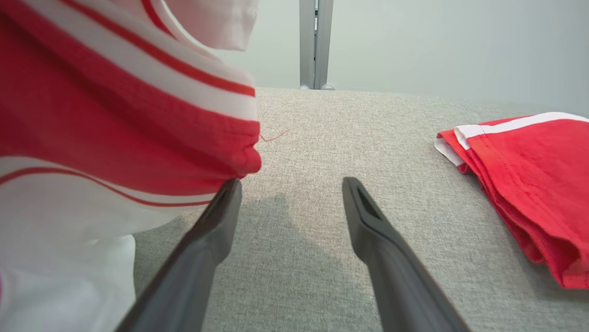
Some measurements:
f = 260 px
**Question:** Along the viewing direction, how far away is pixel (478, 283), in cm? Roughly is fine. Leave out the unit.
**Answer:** 14

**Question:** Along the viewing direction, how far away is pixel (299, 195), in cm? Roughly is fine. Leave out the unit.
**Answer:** 19

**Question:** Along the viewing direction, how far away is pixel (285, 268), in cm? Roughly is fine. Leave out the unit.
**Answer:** 15

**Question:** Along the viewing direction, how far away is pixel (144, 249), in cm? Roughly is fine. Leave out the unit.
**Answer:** 15

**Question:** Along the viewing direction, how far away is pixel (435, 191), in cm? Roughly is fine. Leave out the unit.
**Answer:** 19

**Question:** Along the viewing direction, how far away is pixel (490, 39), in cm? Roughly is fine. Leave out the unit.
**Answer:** 50

